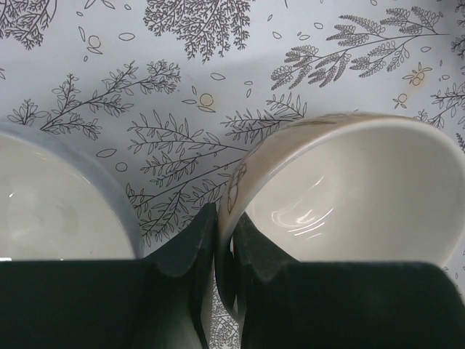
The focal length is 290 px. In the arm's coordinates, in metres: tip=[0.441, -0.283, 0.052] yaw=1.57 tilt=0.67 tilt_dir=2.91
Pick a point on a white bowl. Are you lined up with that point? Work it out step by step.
White bowl: at (65, 210)
Spot straight below the gripper: (216, 196)
Offset right in the image ≈ -0.088 m
Offset up in the image ≈ -0.004 m
Image right, in the arm's axes = (cos(yaw), sin(yaw)) = (cos(1.57), sin(1.57)) = (0.001, 1.000)
Image up, in the arm's axes = (-sin(yaw), cos(yaw)) = (-1.000, 0.001)
Move = offset right * image right + offset up * image up = -0.088 * (0.001, 1.000) + (-0.004) * (-1.000, 0.001) = (0.004, -0.088) m
Target = tip + move = (0.441, -0.283) + (0.004, -0.088) = (0.445, -0.371) m
Length of the move = sqrt(0.004^2 + (-0.088)^2) = 0.088 m
Lined up (within 0.02 m)? 0.088 >= 0.02, so no
